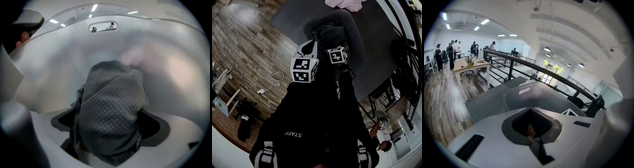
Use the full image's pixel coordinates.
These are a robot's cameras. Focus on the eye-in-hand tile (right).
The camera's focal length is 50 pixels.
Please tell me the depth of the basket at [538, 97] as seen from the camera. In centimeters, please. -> around 31.5 centimeters
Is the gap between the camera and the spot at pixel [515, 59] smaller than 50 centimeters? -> no
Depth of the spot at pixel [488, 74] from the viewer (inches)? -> around 40.2 inches
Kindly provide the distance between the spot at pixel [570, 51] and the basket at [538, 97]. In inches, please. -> around 233.3 inches
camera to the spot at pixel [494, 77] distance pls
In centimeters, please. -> around 134.0 centimeters
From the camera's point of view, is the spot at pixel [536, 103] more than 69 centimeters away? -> no
